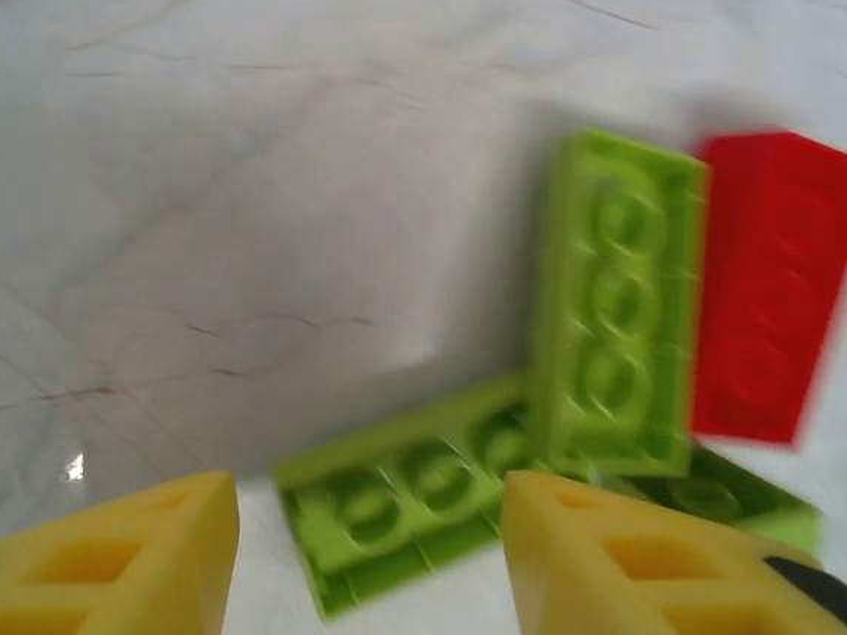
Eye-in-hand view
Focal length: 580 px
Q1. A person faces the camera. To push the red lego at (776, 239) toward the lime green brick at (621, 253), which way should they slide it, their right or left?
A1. right

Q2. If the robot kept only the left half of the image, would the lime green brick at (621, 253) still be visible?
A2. no

